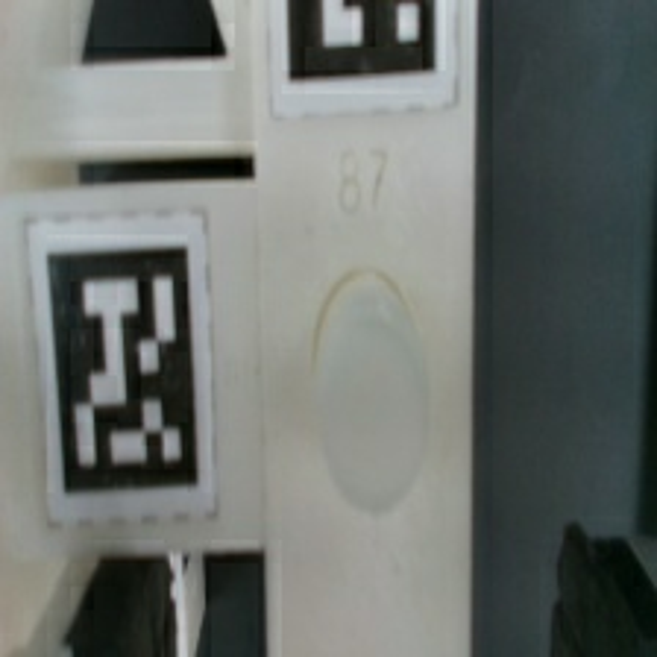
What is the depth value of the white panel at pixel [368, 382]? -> 6.8 cm
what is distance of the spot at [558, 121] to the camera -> 16.3 cm
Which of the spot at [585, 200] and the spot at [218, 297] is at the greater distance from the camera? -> The spot at [585, 200]
